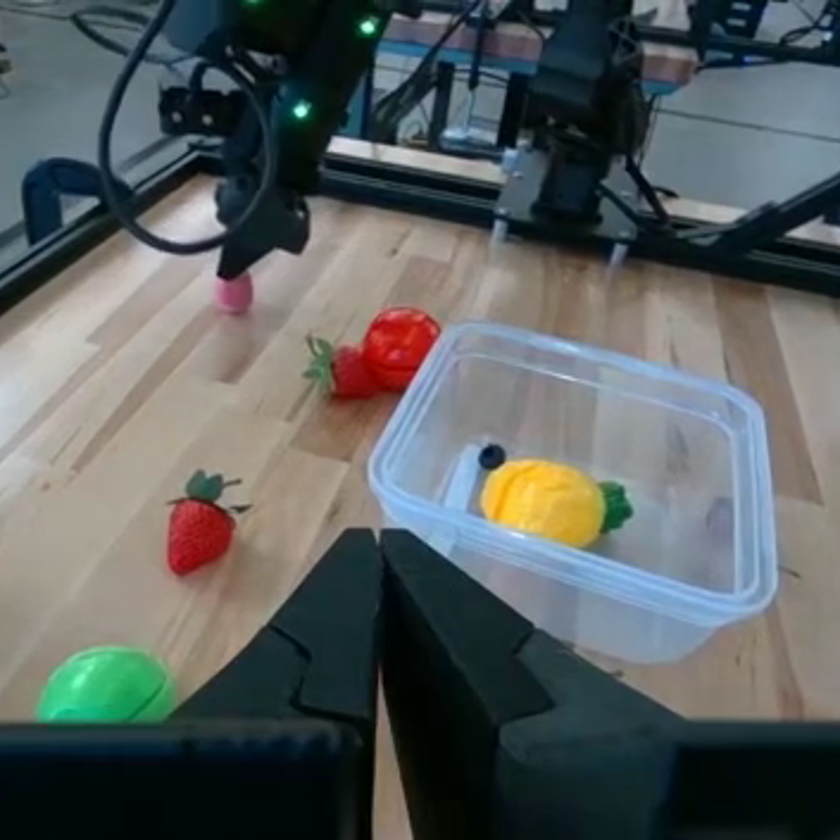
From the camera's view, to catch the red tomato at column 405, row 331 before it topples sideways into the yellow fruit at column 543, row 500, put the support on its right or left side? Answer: right
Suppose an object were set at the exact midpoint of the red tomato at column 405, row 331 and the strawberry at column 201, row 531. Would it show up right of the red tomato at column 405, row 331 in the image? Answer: no
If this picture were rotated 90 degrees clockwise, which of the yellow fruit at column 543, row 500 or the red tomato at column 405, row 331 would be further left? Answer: the yellow fruit
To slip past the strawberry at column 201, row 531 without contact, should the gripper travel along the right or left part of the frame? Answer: right
